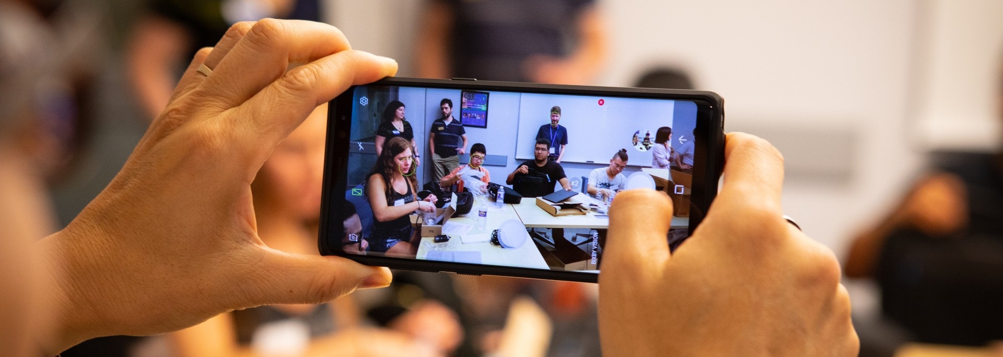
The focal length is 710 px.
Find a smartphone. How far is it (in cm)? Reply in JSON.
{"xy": [496, 149], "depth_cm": 28.8}
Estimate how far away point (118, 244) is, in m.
0.250
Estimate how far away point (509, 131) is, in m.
0.287
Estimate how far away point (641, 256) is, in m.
0.211
